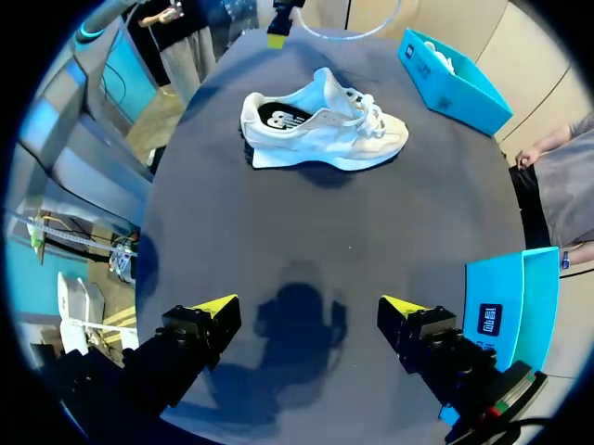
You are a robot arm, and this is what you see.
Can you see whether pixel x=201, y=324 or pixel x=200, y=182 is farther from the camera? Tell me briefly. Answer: That's pixel x=200, y=182.
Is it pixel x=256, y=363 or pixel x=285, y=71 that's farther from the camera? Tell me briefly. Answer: Pixel x=285, y=71 is more distant.
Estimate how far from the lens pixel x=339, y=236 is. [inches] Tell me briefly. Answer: Roughly 11.6 in from the viewpoint.
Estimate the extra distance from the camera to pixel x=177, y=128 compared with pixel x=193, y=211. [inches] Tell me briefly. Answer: It's 1.9 in deeper.
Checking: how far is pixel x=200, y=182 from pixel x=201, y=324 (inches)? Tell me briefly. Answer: That's roughly 12.6 in.
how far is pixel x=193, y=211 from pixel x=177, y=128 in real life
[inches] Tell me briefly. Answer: My estimate is 9.8 in.
